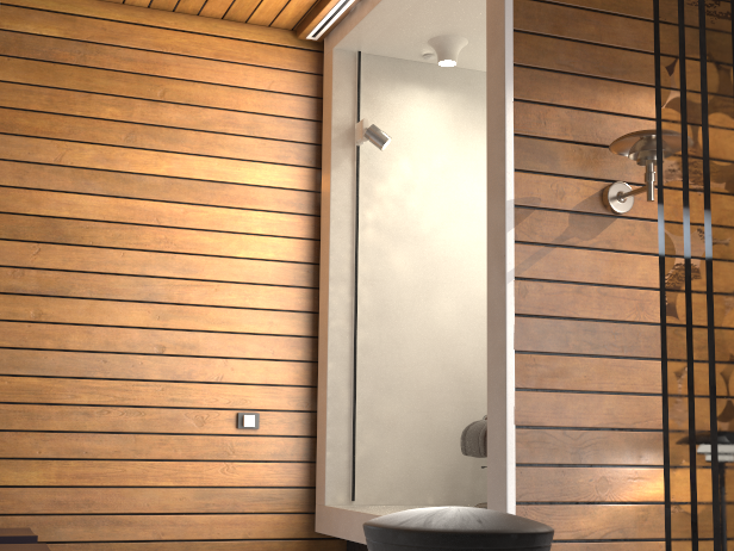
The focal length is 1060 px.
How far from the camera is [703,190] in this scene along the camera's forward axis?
1315 mm

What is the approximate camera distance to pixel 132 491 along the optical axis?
5218mm

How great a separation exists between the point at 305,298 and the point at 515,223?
2.05m

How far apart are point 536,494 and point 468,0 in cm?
254

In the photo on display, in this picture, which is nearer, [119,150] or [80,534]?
[80,534]

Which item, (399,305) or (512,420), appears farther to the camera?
(399,305)

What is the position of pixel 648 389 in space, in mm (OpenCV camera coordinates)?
(1058, 429, 4004)

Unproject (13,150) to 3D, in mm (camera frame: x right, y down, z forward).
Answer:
(-1768, -623, 5236)

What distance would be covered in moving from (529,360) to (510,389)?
13 centimetres

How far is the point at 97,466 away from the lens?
5.17 m

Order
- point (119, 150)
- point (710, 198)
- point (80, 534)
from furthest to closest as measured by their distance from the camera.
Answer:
point (119, 150) → point (80, 534) → point (710, 198)

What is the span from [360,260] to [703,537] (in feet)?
14.5

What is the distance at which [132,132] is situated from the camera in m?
5.48

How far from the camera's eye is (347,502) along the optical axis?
545 centimetres

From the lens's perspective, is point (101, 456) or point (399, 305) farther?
point (399, 305)

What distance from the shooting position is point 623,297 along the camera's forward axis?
4.02 m

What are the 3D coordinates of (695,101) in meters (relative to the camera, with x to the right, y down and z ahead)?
(0.42, -0.22, 1.36)

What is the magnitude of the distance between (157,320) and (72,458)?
2.67 ft

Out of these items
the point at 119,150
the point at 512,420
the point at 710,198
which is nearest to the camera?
the point at 710,198

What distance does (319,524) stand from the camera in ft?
17.9

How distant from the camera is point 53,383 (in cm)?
515

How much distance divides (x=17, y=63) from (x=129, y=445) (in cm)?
201

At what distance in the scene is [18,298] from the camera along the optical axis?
16.9 feet
